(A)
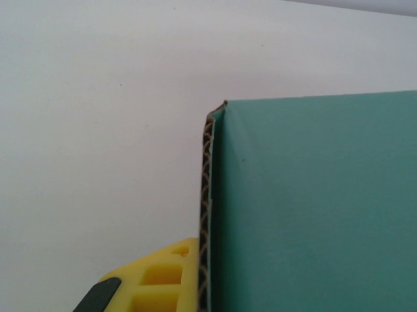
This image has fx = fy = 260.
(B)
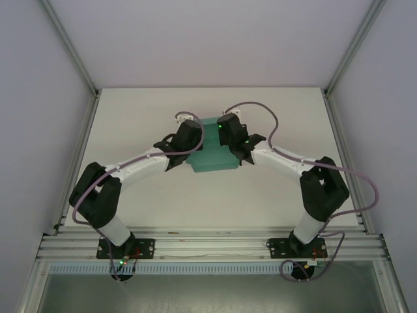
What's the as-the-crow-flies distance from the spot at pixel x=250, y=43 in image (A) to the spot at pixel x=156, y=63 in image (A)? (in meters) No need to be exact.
0.13 metres.

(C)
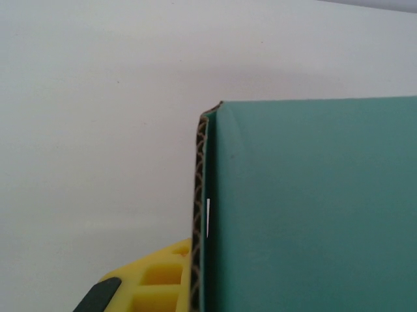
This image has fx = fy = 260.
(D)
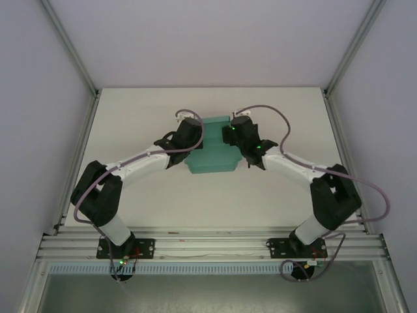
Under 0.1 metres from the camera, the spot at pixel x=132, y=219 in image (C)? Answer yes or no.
No.

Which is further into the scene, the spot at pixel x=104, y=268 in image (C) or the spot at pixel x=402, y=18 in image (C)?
The spot at pixel x=402, y=18 in image (C).

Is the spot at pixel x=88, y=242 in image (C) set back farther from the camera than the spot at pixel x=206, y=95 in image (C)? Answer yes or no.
No.

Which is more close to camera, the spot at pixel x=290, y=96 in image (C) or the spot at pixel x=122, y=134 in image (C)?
The spot at pixel x=122, y=134 in image (C).

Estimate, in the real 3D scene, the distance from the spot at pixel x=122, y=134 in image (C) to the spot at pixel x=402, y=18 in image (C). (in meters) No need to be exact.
0.48 metres.

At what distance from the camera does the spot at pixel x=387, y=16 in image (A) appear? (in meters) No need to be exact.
0.42 metres.

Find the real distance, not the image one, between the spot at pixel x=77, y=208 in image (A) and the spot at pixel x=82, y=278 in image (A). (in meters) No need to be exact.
0.06 metres.

